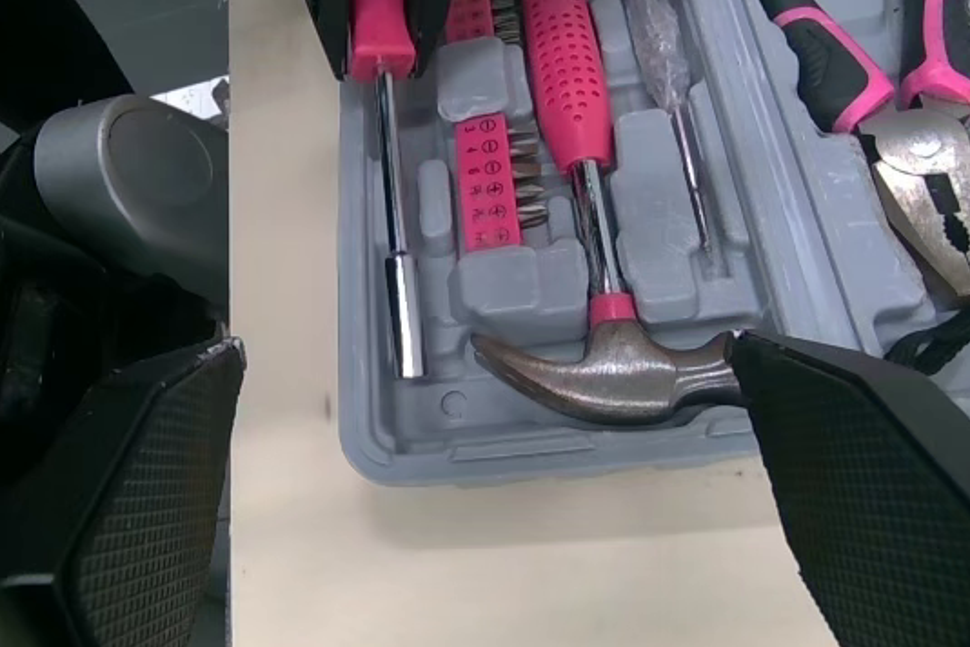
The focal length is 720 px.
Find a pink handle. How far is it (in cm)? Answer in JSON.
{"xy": [569, 86], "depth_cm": 21.5}
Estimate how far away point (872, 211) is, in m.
0.18
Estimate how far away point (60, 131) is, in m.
0.36
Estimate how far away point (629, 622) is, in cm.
17.4
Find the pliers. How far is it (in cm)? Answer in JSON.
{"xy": [932, 177], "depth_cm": 18.2}
